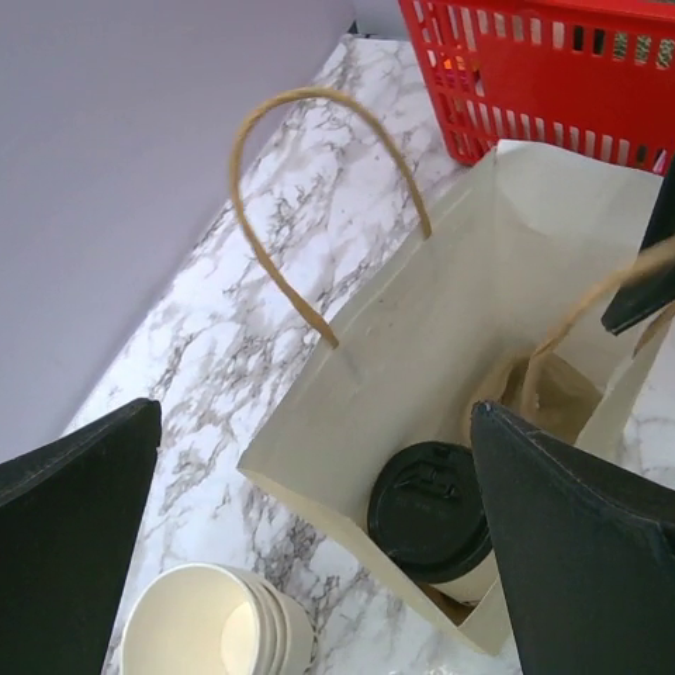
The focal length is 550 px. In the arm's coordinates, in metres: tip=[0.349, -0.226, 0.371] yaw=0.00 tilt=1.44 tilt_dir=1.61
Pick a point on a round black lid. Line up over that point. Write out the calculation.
Round black lid: at (425, 509)
Going straight down, the gripper lands at: (430, 561)
Gap right in the image ≈ -0.001 m
Gap up in the image ≈ 0.031 m
Image right, in the arm's axes = (cos(yaw), sin(yaw)) = (cos(0.00), sin(0.00)) = (1.000, 0.000)
Image up, in the arm's axes = (-sin(yaw), cos(yaw)) = (0.000, 1.000)
Move = gap right × image right + gap up × image up = -0.001 × (1.000, 0.000) + 0.031 × (0.000, 1.000) = (-0.001, 0.031) m
Target = tip + move = (0.349, -0.226) + (-0.001, 0.031) = (0.348, -0.195) m
Distance to move = √((-0.001)² + 0.031²) = 0.031 m
Already lined up (within 0.02 m)? 0.031 ≥ 0.02, so no
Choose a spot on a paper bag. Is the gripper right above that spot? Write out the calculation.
Paper bag: at (544, 218)
Going straight down, the gripper lands at: (430, 561)
Gap right in the image ≈ 0.094 m
Gap up in the image ≈ 0.161 m
Image right, in the arm's axes = (cos(yaw), sin(yaw)) = (cos(0.00), sin(0.00)) = (1.000, 0.000)
Image up, in the arm's axes = (-sin(yaw), cos(yaw)) = (0.000, 1.000)
Move = gap right × image right + gap up × image up = 0.094 × (1.000, 0.000) + 0.161 × (0.000, 1.000) = (0.094, 0.161) m
Target = tip + move = (0.349, -0.226) + (0.094, 0.161) = (0.443, -0.065) m
Distance to move = √(0.094² + 0.161²) = 0.186 m
Lined up (within 0.02 m)? 0.186 ≥ 0.02, so no
